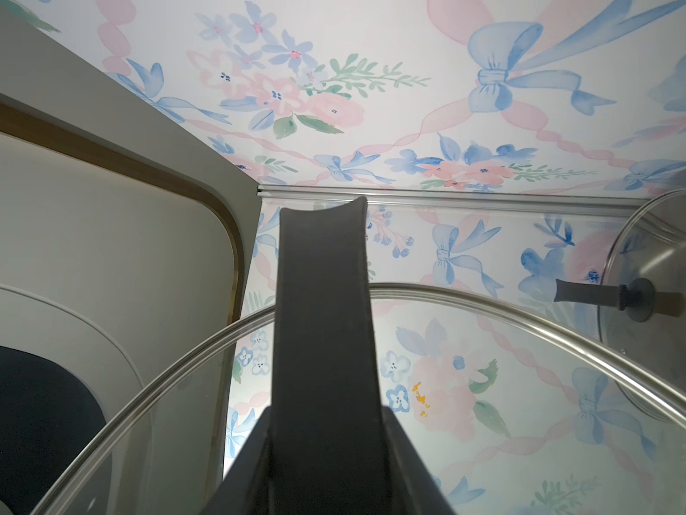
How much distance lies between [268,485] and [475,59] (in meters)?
0.392

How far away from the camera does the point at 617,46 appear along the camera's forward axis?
0.281 meters

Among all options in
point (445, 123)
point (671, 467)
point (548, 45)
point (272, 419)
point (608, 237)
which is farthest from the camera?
point (608, 237)

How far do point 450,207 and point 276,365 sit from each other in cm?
74.3

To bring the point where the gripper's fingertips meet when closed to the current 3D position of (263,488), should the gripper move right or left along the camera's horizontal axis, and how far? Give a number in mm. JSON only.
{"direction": "left", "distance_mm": 18}

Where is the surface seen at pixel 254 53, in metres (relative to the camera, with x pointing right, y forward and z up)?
(-0.115, 0.367, 0.244)

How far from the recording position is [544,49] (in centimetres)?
29.3

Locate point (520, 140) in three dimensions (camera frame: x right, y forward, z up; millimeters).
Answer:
(277, 461, 171)

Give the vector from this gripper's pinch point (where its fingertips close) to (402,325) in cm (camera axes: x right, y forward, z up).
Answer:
(15.5, 66.2, -11.6)

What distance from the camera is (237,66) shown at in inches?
15.64

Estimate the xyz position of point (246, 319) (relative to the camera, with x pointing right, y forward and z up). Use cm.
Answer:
(-6.9, 20.1, -4.1)

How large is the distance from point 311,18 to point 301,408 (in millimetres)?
351

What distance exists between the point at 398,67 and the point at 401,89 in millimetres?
40

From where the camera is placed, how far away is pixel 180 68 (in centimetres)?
42.2

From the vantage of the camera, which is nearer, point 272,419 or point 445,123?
point 272,419

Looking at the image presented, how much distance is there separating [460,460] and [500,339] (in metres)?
0.281

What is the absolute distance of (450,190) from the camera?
716 millimetres

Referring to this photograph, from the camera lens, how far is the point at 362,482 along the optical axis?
0.070 metres

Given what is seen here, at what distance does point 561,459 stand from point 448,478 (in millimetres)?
240

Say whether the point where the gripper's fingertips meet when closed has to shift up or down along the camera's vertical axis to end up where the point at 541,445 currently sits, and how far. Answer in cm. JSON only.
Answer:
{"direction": "down", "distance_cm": 33.2}

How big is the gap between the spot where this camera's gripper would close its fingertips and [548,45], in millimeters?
373

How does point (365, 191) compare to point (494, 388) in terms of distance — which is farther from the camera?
point (365, 191)

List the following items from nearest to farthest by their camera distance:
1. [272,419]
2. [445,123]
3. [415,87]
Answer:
[272,419] → [415,87] → [445,123]

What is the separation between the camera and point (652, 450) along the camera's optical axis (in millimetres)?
582

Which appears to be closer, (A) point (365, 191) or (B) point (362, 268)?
(B) point (362, 268)

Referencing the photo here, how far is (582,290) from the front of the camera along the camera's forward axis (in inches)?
20.21

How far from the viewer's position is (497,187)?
658 mm
